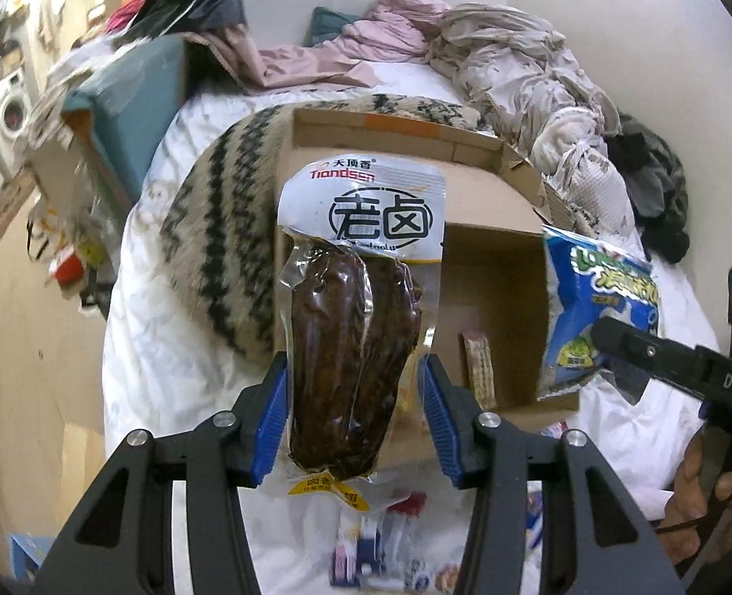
The braised-meat pouch at (353, 322) is how far from the camera in mm? Answer: The distance between the lens and the braised-meat pouch at (353, 322) is 106 mm.
What's the depth to the cardboard box at (493, 282) in mm? Answer: The cardboard box at (493, 282) is at a depth of 351 mm.
I want the depth gap: how far behind the point at (513, 209) is the point at (160, 154) in mm? Answer: Relative to the camera, the point at (160, 154) is deeper than the point at (513, 209) by 156 mm.
